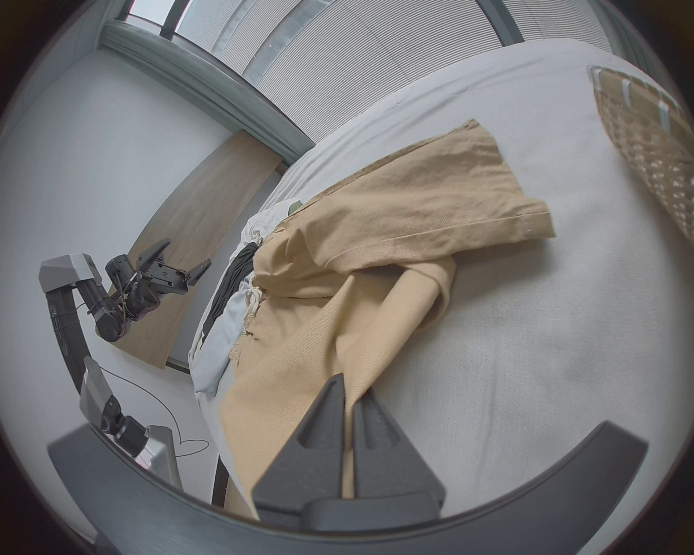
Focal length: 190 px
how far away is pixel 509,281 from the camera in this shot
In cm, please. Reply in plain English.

Pixel 509,281 appears at a camera distance of 10.1 centimeters.

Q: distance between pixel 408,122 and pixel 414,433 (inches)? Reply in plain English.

A string stretched from pixel 408,122 to pixel 414,433 would measure 19.7 inches.

